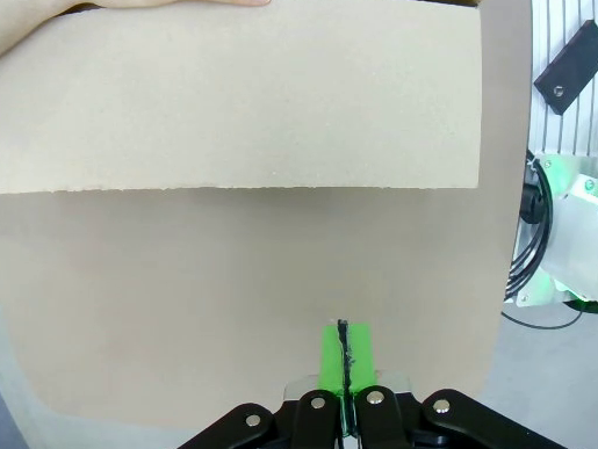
Please tell me the depth of the point at (4, 391) as seen from the camera. Answer in centimetres.
Answer:
Approximately 158.7 centimeters.
What is the distance between the camera and the point at (15, 328) (centimetres)?
Answer:
42.8 centimeters.
Estimate how far the point at (391, 328) lies from the point at (445, 136) in the physical scene. Answer in centimetres.
Answer:
That's roughly 24.9 centimeters.
Could you estimate how far the point at (430, 108) is from the camera (centimetres)?
Answer:
Approximately 25.0 centimeters.
